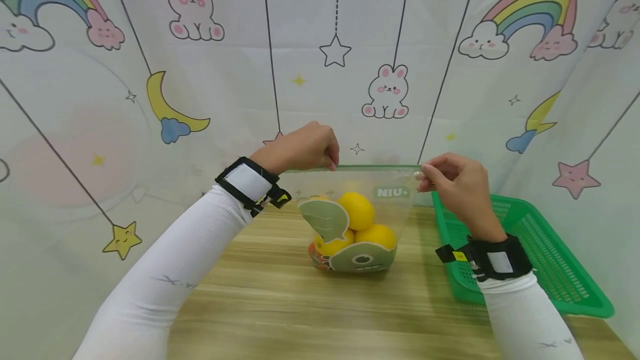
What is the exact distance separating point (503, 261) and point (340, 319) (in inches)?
12.56

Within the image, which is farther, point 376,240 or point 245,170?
point 376,240

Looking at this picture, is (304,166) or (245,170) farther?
(304,166)

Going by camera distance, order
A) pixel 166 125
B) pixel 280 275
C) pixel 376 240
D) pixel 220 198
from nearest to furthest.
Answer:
1. pixel 220 198
2. pixel 376 240
3. pixel 280 275
4. pixel 166 125

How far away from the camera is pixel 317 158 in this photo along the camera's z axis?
1.180ft

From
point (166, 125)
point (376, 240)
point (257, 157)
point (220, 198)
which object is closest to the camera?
point (220, 198)

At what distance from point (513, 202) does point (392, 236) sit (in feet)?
1.443

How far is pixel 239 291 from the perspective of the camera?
517 mm

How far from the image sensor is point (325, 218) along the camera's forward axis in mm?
464

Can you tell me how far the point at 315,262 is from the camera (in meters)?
0.569

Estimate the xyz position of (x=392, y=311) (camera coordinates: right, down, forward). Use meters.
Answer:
(0.139, 0.298, 0.499)

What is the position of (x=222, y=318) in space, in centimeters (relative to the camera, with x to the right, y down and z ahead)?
(-19.7, 29.7, 47.3)

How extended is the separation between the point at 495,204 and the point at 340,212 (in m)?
0.528

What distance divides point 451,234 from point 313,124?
1.407ft

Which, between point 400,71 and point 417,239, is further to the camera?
point 417,239

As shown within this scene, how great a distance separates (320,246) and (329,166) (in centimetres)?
20.1

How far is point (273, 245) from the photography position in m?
0.638

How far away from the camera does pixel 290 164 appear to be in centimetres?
33.4

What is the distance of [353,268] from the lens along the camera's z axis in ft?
1.777

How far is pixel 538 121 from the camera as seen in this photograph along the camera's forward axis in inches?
24.57

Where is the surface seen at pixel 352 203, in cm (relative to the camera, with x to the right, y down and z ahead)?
(5.7, 5.4, 49.8)

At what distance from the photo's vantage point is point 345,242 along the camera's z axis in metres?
0.489

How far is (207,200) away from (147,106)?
441mm
